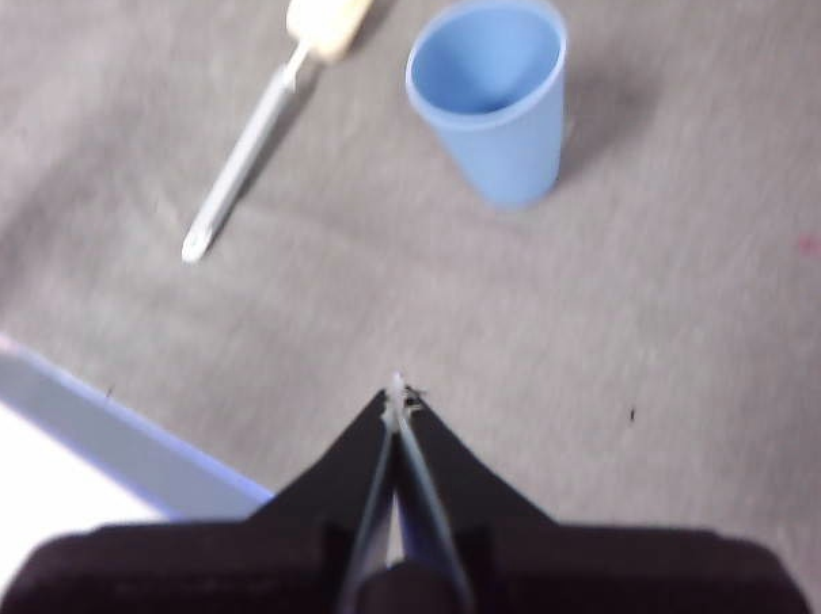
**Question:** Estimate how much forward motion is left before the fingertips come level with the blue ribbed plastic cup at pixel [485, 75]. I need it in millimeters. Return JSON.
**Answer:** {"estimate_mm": 276}

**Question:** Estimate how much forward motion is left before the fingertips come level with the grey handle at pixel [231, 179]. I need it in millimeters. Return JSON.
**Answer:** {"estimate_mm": 362}

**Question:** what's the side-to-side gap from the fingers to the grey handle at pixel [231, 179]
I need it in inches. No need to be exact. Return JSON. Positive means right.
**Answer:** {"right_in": -5}

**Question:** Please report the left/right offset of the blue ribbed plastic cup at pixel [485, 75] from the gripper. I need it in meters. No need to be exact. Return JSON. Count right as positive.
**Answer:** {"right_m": 0.05}

